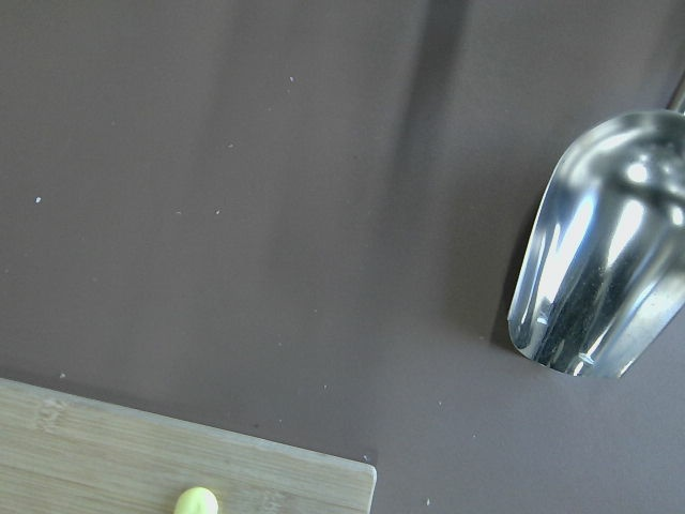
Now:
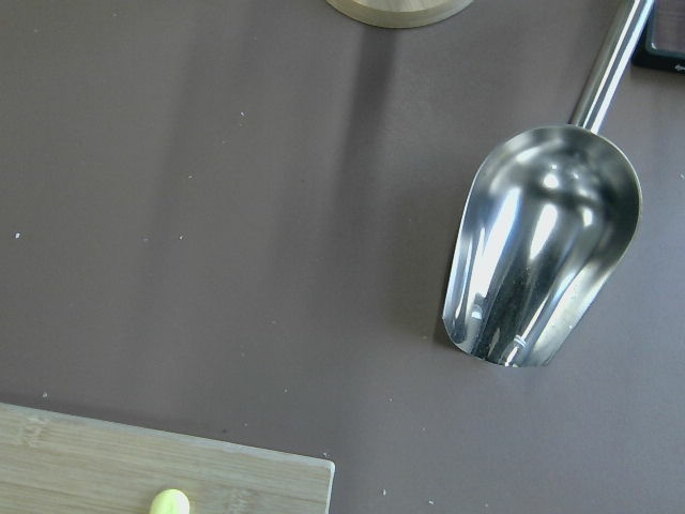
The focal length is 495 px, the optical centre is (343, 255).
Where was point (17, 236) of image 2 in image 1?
[38, 200]
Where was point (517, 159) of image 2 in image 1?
[602, 147]
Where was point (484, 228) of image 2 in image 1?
[559, 224]
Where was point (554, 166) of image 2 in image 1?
[644, 157]
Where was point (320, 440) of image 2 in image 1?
[361, 442]
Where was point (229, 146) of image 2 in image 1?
[275, 113]
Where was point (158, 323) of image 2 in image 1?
[189, 305]
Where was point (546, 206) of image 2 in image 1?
[630, 202]
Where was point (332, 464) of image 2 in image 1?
[373, 469]
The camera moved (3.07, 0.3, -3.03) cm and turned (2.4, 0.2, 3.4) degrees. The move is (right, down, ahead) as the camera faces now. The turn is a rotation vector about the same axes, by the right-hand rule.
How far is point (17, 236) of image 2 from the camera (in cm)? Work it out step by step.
Same point in image 1: (38, 200)
Lens distortion: small
Without the rotation = (38, 200) rotated by (-2.4, -0.2, -3.4) degrees = (34, 239)
Shift in x = 34 - 17 = 17 px
Pixels from centre = 34 - 343 = -309 px
Depth = (focal length * move right - pixels from centre * move ahead) / shift = (495 * 3.07 - (-309) * (-3.03)) / 17 = (1519.65 - 936.27) / 17 = 583.38 / 17 = 34.3 cm
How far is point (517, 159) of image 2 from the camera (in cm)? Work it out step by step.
Same point in image 1: (602, 147)
Lens distortion: small
Without the rotation = (602, 147) rotated by (-2.4, -0.2, -3.4) degrees = (591, 154)
Shift in x = 591 - 517 = 74 px
Pixels from centre = 591 - 343 = 248 px
Depth = (focal length * move right - pixels from centre * move ahead) / shift = (495 * 3.07 - 248 * (-3.03)) / 74 = (1519.65 - (-751.44)) / 74 = 2271.09 / 74 = 30.7 cm
